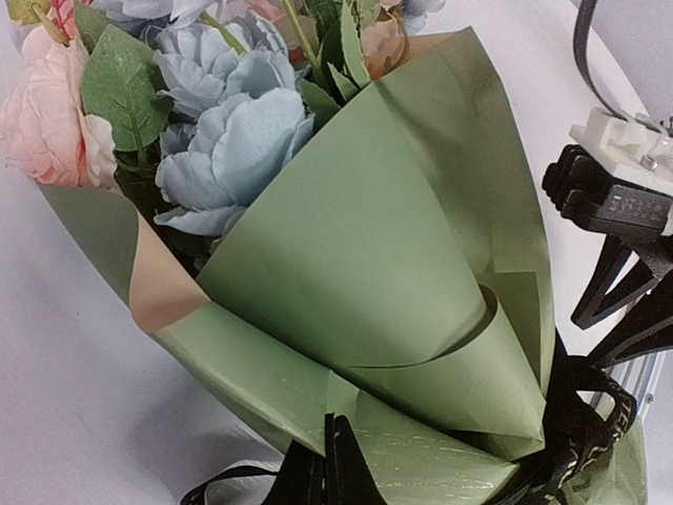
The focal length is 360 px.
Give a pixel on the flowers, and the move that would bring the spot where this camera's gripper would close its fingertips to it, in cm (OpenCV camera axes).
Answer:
[231,147], offset (-2.5, -7.7, -0.5)

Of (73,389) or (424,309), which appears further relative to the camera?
(73,389)

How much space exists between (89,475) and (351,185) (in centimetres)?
17.2

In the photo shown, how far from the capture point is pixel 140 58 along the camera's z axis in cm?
9.3

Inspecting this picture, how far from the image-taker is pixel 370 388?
0.352 feet

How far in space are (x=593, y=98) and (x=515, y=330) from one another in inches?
13.61

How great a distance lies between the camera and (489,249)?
0.16 m

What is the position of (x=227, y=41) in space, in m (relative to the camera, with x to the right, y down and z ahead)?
(-0.030, -0.062, 0.094)

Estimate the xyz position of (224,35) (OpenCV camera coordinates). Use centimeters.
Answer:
(-3.1, -6.4, 9.3)

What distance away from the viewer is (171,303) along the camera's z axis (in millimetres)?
72

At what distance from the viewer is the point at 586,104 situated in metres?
0.30

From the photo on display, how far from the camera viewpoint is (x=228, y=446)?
0.14 m

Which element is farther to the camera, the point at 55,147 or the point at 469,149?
the point at 469,149

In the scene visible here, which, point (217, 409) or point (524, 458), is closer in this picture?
point (524, 458)

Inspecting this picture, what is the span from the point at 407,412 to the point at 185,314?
0.273ft

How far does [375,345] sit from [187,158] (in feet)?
0.24

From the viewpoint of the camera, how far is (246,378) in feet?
0.24

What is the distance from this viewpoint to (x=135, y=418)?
132mm
